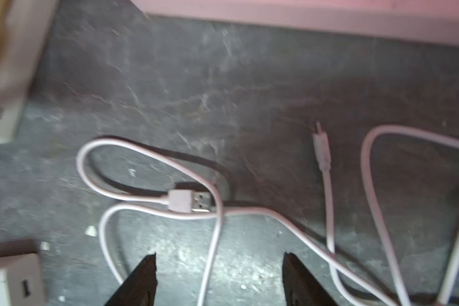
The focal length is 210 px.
lateral and vertical end effector move to the pink power strip at x=455, y=6: Right: 4.4 in and up: 3.9 in
gripper advance to level with the pink power strip at x=455, y=6: 2.2 in
